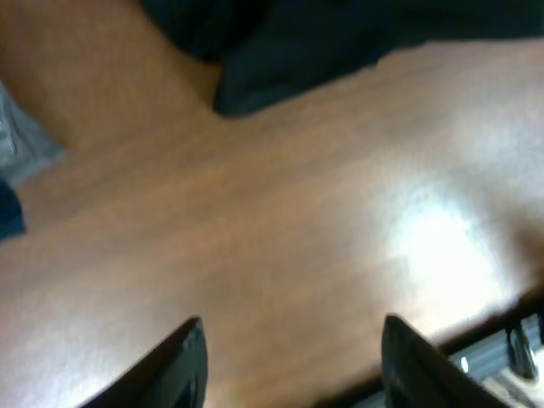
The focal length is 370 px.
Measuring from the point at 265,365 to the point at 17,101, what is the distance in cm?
32.7

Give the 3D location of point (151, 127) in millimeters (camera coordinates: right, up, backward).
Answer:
(-96, 61, -302)

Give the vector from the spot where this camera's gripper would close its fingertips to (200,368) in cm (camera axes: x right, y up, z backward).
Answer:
(-2.3, -0.5, 0.6)

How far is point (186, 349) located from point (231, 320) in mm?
305

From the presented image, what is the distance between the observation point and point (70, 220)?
0.313m

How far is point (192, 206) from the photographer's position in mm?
328

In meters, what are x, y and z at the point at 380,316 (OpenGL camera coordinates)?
(0.121, -0.126, -0.403)

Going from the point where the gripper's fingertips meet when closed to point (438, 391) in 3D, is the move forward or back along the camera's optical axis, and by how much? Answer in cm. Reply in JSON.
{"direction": "back", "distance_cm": 3.8}

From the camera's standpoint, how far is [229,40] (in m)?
0.282

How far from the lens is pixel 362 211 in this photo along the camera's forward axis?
1.177 feet

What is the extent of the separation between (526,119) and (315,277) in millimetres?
272

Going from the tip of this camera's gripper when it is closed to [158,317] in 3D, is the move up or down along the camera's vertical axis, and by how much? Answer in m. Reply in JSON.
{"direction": "down", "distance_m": 0.074}

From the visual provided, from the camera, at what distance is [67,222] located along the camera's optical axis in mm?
313

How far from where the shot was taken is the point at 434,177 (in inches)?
14.23

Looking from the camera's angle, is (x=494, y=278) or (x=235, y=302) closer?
(x=235, y=302)

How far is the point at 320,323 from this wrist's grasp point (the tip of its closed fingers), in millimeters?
314

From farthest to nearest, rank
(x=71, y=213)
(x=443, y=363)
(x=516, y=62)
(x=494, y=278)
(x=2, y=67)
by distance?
(x=494, y=278) → (x=516, y=62) → (x=71, y=213) → (x=2, y=67) → (x=443, y=363)

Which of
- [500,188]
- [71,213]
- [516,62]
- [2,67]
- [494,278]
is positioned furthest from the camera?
[494,278]

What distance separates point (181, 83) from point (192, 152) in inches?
2.18

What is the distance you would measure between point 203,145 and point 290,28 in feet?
0.382

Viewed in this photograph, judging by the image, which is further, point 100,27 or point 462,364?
point 462,364

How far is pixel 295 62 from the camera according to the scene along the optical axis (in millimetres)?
294

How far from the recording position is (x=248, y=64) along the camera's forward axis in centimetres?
28.2

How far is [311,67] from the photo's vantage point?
0.980 feet

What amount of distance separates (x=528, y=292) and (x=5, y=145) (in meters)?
0.551

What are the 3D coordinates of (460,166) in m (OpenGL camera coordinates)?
(0.193, 0.039, -0.363)

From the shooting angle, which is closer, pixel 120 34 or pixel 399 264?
pixel 120 34
